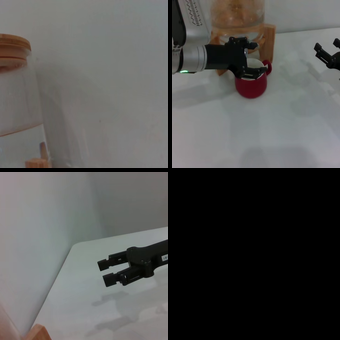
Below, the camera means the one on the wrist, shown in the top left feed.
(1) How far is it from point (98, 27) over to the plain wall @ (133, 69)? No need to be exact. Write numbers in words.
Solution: one hundred three millimetres
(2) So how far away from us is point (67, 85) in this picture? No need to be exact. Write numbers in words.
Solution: four hundred eighteen millimetres
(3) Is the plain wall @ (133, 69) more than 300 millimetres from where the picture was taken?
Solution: yes
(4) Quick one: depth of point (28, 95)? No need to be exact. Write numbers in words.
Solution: three hundred forty-eight millimetres
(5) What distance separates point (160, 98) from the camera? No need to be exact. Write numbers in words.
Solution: three hundred sixty-four millimetres
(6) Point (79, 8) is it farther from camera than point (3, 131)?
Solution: yes
